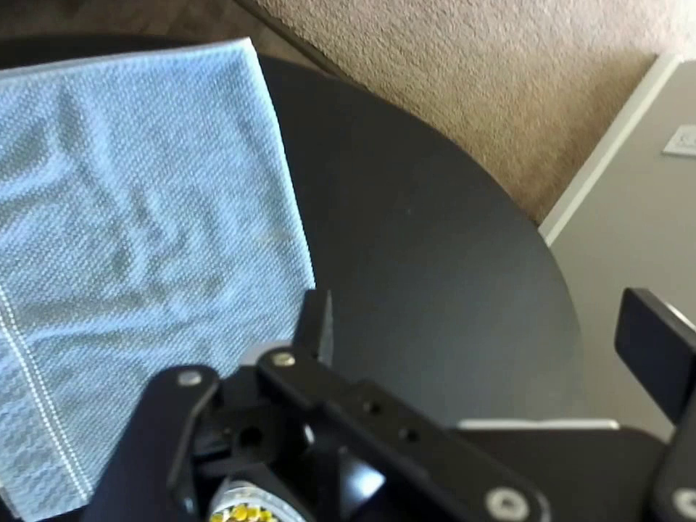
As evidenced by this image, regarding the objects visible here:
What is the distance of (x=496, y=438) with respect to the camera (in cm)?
9.3

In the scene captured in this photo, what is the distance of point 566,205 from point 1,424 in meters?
1.164

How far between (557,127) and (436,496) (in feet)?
4.347

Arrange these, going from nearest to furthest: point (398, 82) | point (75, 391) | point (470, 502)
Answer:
point (470, 502) < point (75, 391) < point (398, 82)

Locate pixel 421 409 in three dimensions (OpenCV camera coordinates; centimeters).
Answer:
(8.8, 17.8, 63.2)

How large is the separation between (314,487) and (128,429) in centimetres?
3.6

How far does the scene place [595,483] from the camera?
0.081 metres

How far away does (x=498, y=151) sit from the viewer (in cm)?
123.2

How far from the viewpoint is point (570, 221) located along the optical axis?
1.228 metres

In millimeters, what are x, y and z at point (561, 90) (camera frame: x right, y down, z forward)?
(503, -401, 1227)

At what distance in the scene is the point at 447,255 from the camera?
58.0cm

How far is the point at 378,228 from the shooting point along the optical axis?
1.810 feet

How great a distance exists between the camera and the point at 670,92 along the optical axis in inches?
46.29

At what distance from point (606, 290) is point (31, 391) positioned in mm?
956

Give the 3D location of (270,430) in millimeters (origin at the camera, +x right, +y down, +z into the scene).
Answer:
(-17, 37, 118)

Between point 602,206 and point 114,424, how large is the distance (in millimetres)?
1054

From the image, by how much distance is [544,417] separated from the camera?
68.0cm

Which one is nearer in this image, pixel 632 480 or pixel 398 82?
pixel 632 480

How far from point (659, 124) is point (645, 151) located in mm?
73

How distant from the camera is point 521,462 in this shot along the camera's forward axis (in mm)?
86

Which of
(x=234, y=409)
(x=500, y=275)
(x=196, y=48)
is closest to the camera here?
(x=234, y=409)

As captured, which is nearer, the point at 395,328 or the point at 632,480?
the point at 632,480

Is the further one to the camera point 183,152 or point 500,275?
point 500,275
